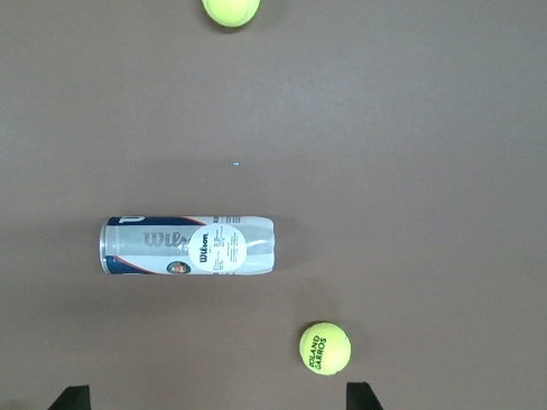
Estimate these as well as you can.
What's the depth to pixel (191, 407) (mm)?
roughly 615 millimeters

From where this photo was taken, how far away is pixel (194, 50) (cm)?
roughly 55.4 centimeters

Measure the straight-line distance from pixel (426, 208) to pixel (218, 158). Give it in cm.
roughly 28.8 centimeters

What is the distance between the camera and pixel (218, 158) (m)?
roughly 0.573 meters

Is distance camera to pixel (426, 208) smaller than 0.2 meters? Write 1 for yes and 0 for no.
0

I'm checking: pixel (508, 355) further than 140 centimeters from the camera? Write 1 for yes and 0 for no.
0

